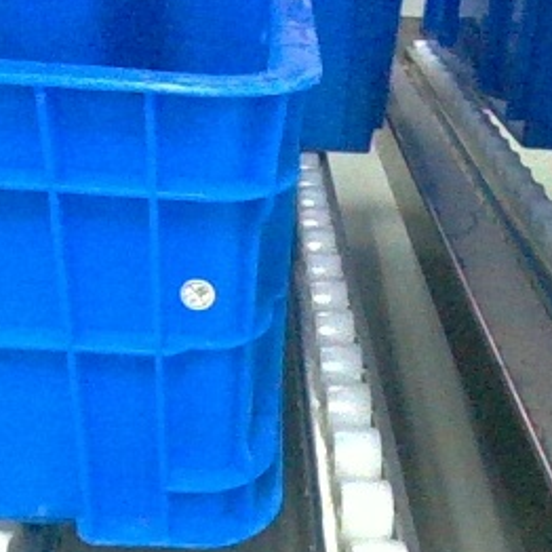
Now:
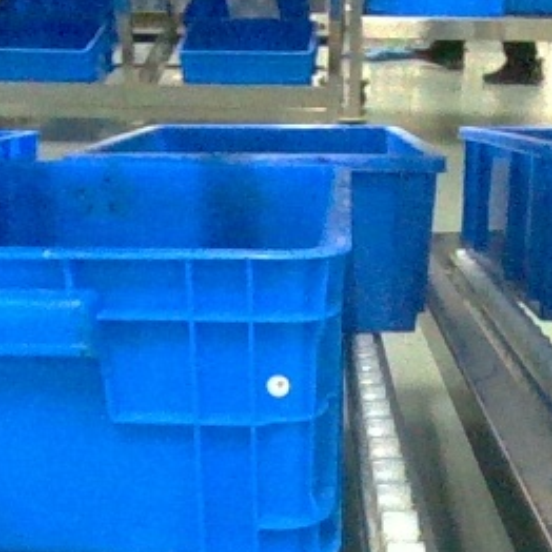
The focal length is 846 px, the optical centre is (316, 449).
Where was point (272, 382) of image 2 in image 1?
[189, 289]
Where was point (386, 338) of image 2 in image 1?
[333, 158]
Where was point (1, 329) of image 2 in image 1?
out of view
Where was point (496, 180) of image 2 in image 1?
out of view
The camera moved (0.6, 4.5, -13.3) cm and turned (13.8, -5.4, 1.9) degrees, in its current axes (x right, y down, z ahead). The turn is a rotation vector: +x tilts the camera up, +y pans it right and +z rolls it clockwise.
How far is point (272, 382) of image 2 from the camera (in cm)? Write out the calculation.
Match in image 1: (189, 289)
Lens distortion: small
With the camera's turn undone = (189, 289) rotated by (-13.8, 5.4, -1.9) degrees = (270, 498)
Disparity in y = 498 − 382 = 116 px
Pixels from centre = 498 − 449 = 49 px
Depth = (focal length × move down − pixels from centre × move ahead) ÷ disparity = (846 × 4.5 − 49 × (-13.3)) ÷ 116 = (3807 − (-651.7)) ÷ 116 = 4458.7 ÷ 116 = 38.4 cm
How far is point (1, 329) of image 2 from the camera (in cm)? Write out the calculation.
Match in image 1: out of view, so can't triangulate
Depth by eye ≈ 35.7 cm
